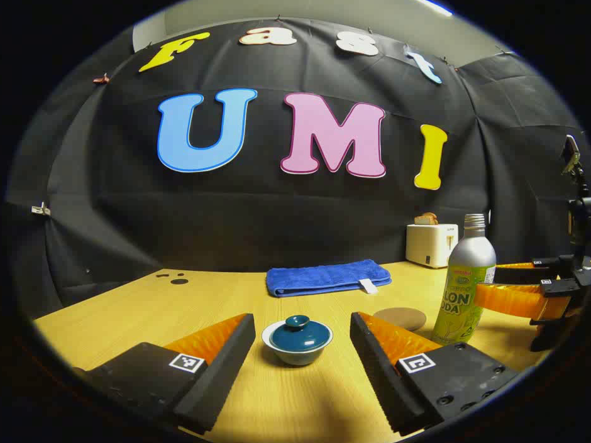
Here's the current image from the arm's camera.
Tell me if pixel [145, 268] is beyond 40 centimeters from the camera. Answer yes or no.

Yes

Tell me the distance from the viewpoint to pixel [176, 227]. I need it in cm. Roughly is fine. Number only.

60

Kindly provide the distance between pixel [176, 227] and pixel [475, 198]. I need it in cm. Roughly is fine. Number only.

128

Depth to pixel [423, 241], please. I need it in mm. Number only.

639

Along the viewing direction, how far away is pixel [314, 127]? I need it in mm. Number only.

624

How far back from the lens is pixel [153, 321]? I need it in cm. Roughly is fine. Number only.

24

